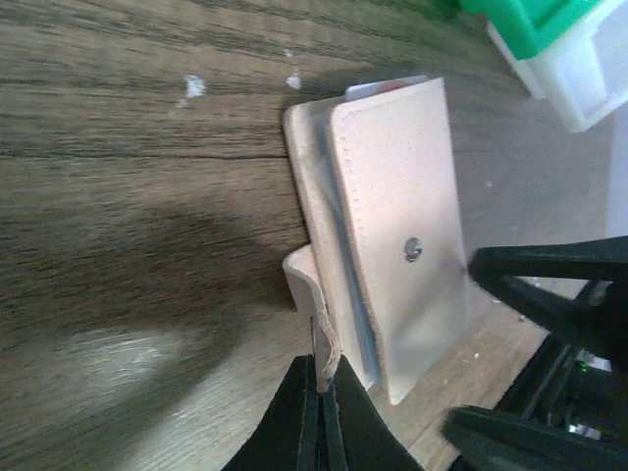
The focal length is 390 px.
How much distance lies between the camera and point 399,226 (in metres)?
0.13

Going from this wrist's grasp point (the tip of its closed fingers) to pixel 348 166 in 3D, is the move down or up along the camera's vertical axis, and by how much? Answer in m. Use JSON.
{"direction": "up", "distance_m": 0.055}

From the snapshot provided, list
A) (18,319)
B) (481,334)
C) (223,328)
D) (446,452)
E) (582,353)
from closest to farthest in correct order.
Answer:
(18,319) → (223,328) → (446,452) → (481,334) → (582,353)

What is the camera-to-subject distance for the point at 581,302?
0.557ft

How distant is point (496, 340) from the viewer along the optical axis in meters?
0.26

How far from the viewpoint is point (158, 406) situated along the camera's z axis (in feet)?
0.30

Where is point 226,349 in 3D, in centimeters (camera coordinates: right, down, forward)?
(-2.5, 3.0, 10.3)

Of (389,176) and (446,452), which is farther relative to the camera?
(446,452)

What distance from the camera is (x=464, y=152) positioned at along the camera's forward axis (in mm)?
201

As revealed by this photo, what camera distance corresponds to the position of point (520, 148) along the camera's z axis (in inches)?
10.45

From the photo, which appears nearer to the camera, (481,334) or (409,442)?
(409,442)

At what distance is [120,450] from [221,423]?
0.086ft

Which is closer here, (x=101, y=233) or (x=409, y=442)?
(x=101, y=233)

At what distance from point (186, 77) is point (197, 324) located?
6.0cm

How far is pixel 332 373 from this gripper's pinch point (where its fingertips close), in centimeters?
1.9

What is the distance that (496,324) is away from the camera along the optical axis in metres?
0.26

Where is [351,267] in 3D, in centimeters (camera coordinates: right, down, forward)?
(1.1, 0.9, 12.4)

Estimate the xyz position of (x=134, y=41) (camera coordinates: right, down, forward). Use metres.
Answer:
(-0.039, -0.042, 0.080)

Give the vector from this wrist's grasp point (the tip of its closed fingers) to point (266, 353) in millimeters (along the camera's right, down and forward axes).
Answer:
(-16, -1, 18)

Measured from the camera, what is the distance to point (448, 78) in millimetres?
182

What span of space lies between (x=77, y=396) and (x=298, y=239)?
68 millimetres

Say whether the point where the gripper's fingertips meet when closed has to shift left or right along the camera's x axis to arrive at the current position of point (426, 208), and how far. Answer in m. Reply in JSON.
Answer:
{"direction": "right", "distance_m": 0.038}

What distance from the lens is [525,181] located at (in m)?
0.28

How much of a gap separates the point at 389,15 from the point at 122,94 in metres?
0.11

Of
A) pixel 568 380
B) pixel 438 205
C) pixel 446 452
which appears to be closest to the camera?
pixel 438 205

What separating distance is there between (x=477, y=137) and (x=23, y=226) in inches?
8.17
